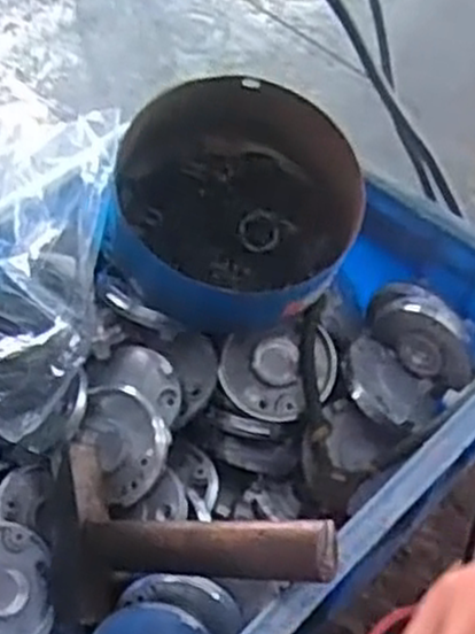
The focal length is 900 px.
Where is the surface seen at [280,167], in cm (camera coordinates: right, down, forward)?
(2.6, -9.5, 60.6)

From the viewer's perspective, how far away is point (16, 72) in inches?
34.13

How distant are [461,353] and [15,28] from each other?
22.78 inches

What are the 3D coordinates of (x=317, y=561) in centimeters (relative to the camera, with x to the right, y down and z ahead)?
(3.5, 10.6, 38.5)

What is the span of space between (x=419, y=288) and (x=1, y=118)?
27.6 cm

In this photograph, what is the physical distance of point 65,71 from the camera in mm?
882

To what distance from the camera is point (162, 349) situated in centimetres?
56.5

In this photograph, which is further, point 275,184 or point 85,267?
point 275,184

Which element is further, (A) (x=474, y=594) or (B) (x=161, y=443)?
(B) (x=161, y=443)

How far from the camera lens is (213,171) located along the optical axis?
1.981 ft

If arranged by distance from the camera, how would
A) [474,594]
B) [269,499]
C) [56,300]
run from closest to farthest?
1. [474,594]
2. [56,300]
3. [269,499]

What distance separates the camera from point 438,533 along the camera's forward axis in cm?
59.9

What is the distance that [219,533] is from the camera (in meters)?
0.419

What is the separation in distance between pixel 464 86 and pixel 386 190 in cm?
44.9

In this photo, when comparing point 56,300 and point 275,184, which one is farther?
point 275,184

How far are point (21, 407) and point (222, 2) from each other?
2.133ft

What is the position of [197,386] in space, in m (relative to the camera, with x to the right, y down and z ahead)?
(-0.025, 0.044, 0.558)

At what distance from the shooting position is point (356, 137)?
954 mm

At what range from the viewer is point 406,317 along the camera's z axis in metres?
0.591

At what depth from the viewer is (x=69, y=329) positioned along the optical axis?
1.609 feet

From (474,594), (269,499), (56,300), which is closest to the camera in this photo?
(474,594)

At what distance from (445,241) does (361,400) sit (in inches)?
4.30

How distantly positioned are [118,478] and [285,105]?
247 mm
